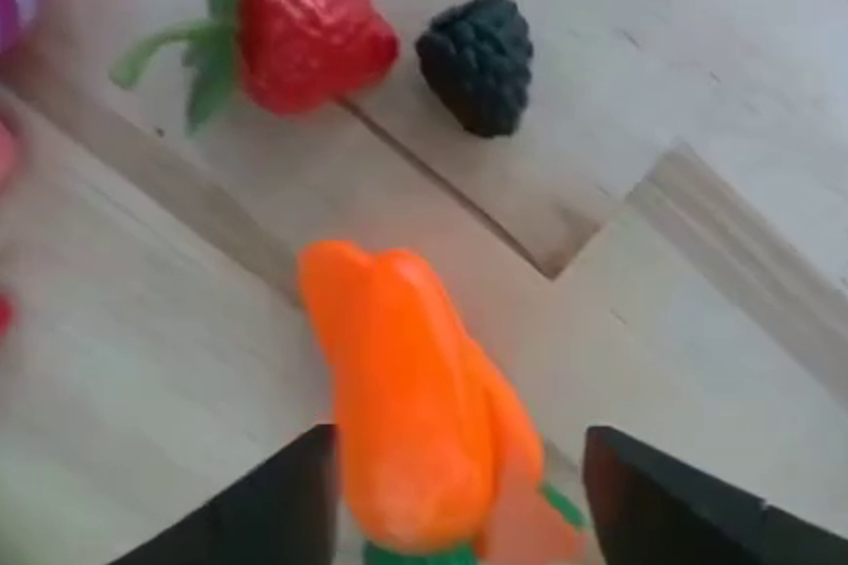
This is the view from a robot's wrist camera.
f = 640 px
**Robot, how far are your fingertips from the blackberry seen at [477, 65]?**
About 7.4 cm

